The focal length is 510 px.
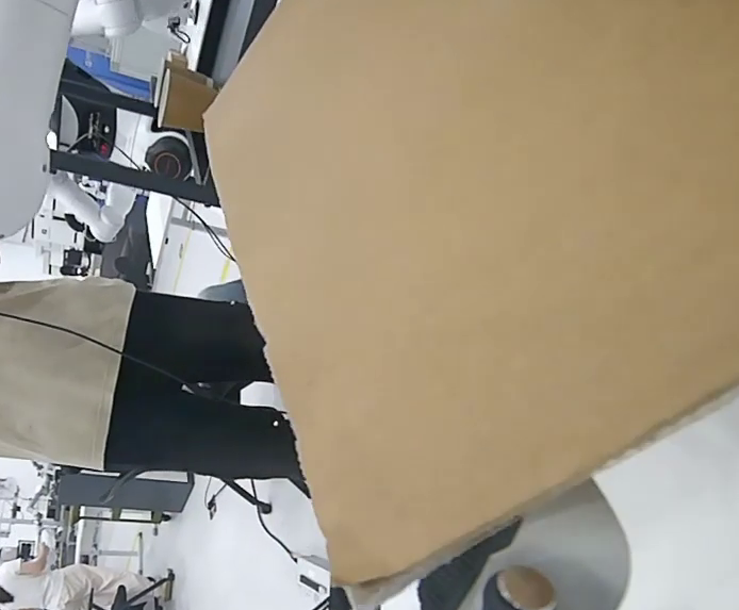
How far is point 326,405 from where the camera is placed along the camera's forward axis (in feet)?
0.387

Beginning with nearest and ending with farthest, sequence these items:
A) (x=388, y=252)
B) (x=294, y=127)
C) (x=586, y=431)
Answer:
1. (x=586, y=431)
2. (x=388, y=252)
3. (x=294, y=127)

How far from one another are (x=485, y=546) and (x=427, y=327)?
4.4 cm

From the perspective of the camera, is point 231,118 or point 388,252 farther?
point 231,118

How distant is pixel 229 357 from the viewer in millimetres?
966

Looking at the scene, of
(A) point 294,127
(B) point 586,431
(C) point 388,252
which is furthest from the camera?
(A) point 294,127

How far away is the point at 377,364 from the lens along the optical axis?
115 millimetres

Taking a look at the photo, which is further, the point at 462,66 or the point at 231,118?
the point at 231,118

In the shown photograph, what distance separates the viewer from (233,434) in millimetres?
890

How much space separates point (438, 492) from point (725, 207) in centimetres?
6.1

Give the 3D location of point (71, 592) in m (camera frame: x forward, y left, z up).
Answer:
(1.974, 1.358, -1.336)

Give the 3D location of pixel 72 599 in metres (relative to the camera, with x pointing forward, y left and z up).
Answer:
(1.962, 1.348, -1.366)

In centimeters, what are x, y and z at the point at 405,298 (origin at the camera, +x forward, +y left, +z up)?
(12.0, -0.7, 0.0)

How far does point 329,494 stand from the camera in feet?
0.342

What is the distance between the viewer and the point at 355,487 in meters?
0.102

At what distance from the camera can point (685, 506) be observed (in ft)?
0.806

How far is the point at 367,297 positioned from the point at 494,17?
3.15 inches

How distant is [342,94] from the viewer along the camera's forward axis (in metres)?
0.184

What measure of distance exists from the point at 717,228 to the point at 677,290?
0.011 metres

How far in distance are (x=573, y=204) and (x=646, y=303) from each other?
25 millimetres

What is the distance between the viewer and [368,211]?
5.67 inches

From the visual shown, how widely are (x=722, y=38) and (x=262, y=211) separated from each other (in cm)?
12.5

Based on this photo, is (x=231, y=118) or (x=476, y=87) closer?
(x=476, y=87)
